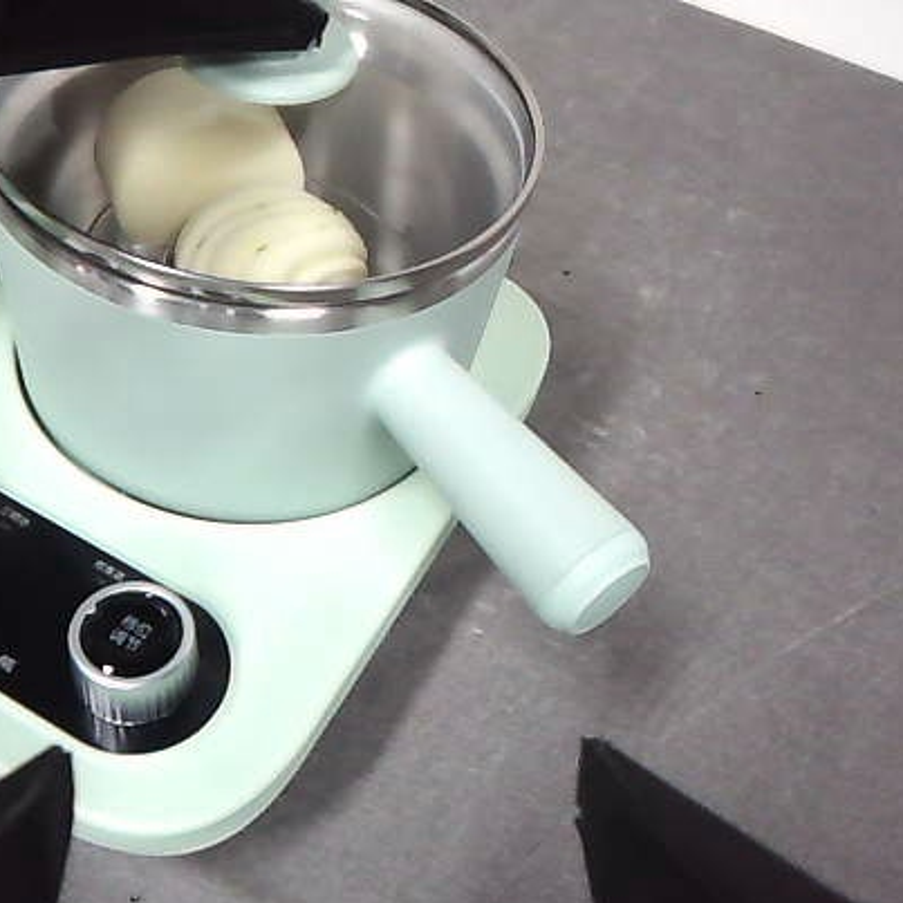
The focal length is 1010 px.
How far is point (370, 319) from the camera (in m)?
0.25
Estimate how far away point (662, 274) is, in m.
0.48
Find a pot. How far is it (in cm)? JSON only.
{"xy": [234, 402], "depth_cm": 26.4}
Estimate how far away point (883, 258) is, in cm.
50.8
